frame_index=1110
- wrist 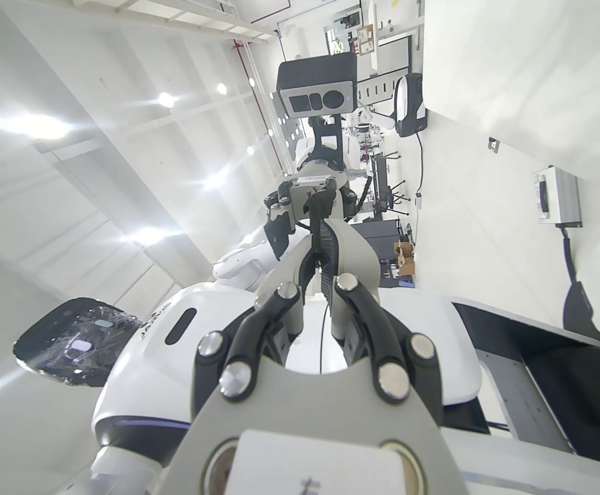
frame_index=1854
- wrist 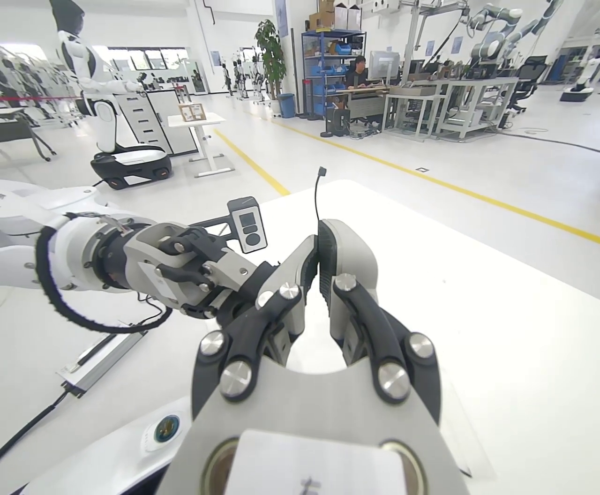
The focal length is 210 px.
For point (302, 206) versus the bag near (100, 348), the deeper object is the bag near (100, 348).
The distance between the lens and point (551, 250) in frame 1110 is 41 inches.
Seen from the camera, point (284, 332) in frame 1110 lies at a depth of 3 inches.
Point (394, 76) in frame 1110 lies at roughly 128 inches from the camera.
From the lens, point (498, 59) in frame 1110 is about 9 inches away.
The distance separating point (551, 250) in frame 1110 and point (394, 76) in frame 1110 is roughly 131 inches.
